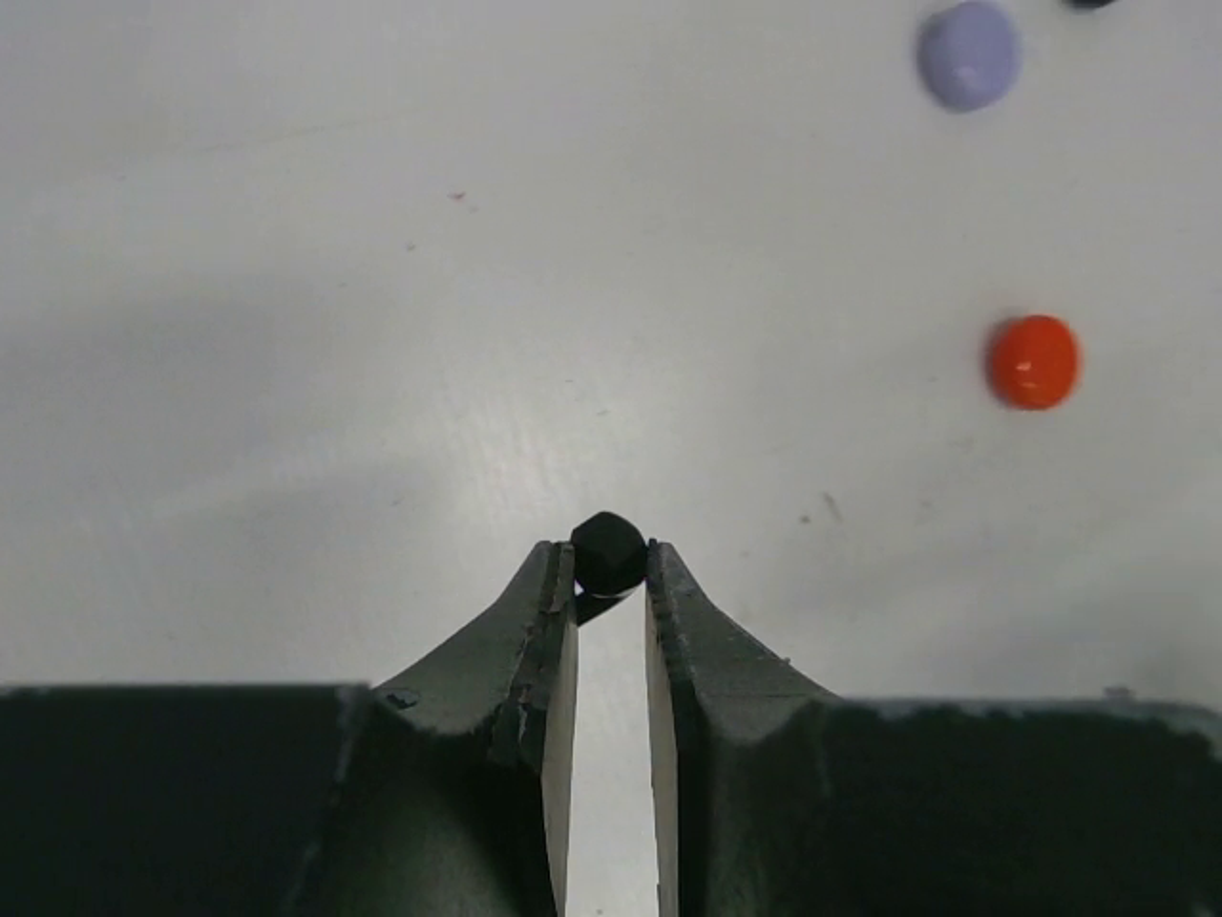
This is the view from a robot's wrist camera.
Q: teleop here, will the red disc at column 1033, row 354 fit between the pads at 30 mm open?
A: No
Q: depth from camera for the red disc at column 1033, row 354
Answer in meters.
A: 0.37 m
